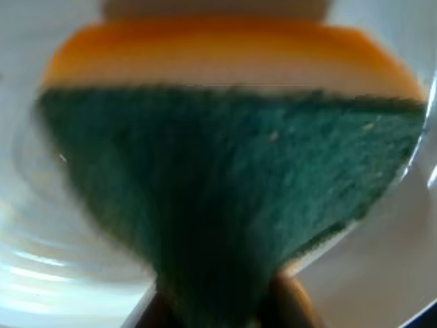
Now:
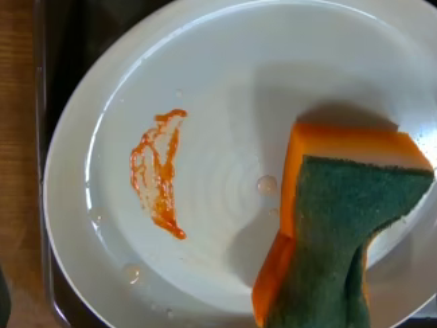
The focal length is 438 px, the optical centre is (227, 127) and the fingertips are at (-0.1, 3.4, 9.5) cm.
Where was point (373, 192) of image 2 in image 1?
[248, 170]
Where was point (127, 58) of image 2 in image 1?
out of view
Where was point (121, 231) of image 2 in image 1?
out of view
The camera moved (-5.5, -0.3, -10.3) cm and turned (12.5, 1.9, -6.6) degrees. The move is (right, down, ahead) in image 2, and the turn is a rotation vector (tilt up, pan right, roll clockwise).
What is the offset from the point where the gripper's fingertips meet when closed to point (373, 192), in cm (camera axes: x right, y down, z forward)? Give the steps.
Match in image 1: (248, 170)
Lens distortion: small
Without the rotation = (248, 170) rotated by (-12.5, -1.9, 6.6) degrees = (223, 271)
Shift in x = 223 - 373 = -150 px
Pixels from centre = 223 - 227 = -4 px
Depth = (focal length · move right - pixels from centre · move ahead) / shift = (438 · (-5.5) - (-4) · (-10.3)) / (-150) = (-2409 - 41.2) / (-150) = -2450.2 / (-150) = 16.3 cm
Right of the camera = (x - centre x) · depth / focal length = (373 - 227) · 16.3 / 438 = 5.4 cm
Down from the camera = (y - centre y) · depth / focal length = (192 - 127) · 16.3 / 438 = 2.4 cm
From the fingertips = (right, down, depth) - fingertips = (5.4, 2.4, 16.3) - (-0.1, 3.4, 9.5) = (5.5, -1.0, 6.8) cm
Is that point where the fingertips would close? no
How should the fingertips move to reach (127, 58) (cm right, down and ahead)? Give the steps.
Match in image 1: out of view, so can't triangulate
Estimated depth ≈ 16.0 cm
Right of the camera = (x - centre x) · depth / focal length = (127 - 227) · 16.0 / 438 = -3.7 cm
Down from the camera = (y - centre y) · depth / focal length = (58 - 127) · 16.0 / 438 = -2.5 cm
From the fingertips = (right, down, depth) - fingertips = (-3.7, -2.5, 16.0) - (-0.1, 3.4, 9.5) = (-3.6, -5.9, 6.5) cm
Is that point where the fingertips would close? no
